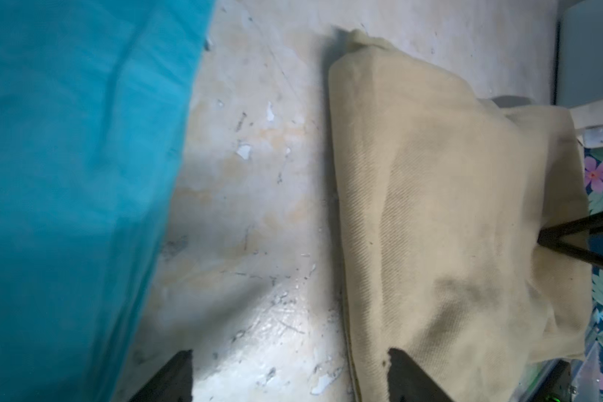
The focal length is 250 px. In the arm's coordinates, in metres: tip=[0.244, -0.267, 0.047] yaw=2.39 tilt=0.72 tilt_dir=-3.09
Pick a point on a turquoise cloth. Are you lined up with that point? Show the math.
Turquoise cloth: pixel (73, 74)
Spot straight below the gripper: (263, 329)
Error right in the image ≈ -0.066 m
Error up in the image ≈ 0.084 m
Image right, in the arm's axes = (cos(yaw), sin(yaw)) = (cos(2.39), sin(2.39)) = (-0.731, 0.683)
Image up, in the arm's axes = (-sin(yaw), cos(yaw)) = (-0.683, -0.731)
Move = error right · image right + error up · image up = -0.066 · (-0.731, 0.683) + 0.084 · (-0.683, -0.731) = (-0.009, -0.106) m
New position = tip + move = (0.244, -0.267) + (-0.009, -0.106) = (0.235, -0.373) m
Length of the move = √((-0.009)² + (-0.106)²) = 0.106 m
Lined up (within 0.02 m)? 0.106 ≥ 0.02, so no
